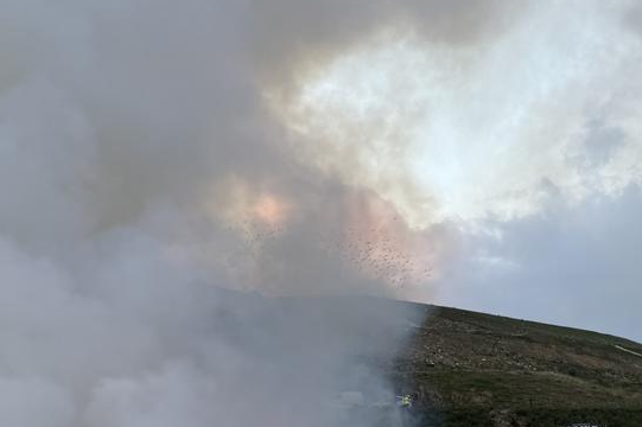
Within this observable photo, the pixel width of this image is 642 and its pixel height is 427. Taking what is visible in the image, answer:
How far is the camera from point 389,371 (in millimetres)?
61938

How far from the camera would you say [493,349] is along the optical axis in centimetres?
7900

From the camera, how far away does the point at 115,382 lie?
64.8 ft

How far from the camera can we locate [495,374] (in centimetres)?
6621

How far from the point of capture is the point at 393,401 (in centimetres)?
4690

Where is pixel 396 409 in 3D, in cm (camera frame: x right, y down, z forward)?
(331, 888, 4433)

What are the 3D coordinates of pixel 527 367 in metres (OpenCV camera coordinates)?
(14.85, 11.40, 74.03)

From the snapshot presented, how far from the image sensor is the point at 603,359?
83287 millimetres

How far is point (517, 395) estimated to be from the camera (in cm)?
5740

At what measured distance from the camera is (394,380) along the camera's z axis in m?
58.4

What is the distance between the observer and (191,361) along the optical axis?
23.4m
